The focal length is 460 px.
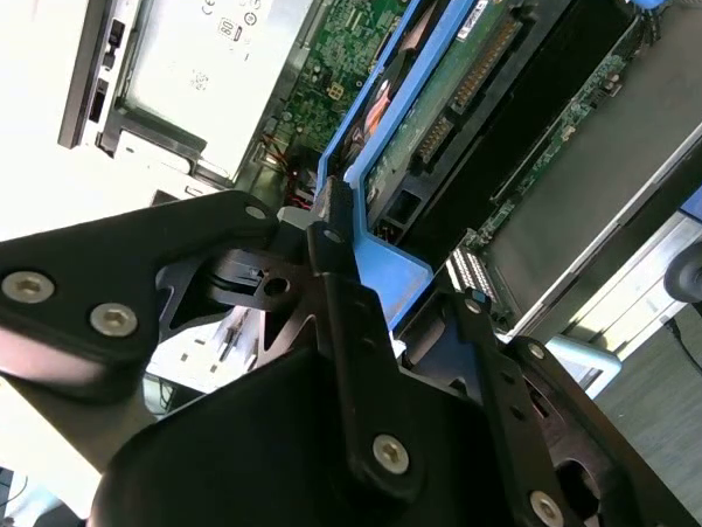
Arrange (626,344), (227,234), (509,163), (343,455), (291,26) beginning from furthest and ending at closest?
(626,344), (291,26), (509,163), (227,234), (343,455)

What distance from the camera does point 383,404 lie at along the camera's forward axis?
73 mm

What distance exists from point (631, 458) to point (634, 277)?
1.676ft

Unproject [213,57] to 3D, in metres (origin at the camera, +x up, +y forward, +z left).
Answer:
(0.117, 0.261, 0.079)

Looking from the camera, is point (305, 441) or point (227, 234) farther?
point (227, 234)

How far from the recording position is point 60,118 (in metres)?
0.264

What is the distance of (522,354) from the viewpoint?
0.117 metres

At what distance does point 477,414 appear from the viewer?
0.088 metres

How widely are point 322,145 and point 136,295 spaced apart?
37.5 centimetres

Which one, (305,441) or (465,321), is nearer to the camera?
(305,441)

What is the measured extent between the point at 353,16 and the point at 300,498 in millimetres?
393

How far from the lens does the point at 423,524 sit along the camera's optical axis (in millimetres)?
65

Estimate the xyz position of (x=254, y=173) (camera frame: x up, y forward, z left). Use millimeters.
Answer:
(73, 372, 78)

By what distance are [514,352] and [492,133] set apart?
0.198 ft

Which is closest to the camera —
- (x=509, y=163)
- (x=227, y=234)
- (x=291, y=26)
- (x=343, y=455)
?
(x=343, y=455)

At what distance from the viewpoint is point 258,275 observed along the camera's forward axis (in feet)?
0.345

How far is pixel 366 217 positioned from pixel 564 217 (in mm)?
278

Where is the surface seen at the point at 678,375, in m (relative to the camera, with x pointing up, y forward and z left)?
(-0.429, 1.768, -1.250)

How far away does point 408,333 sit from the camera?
0.131 metres

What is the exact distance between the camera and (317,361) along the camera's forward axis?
0.083 m

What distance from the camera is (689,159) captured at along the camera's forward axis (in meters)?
0.282

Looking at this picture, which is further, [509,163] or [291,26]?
[291,26]
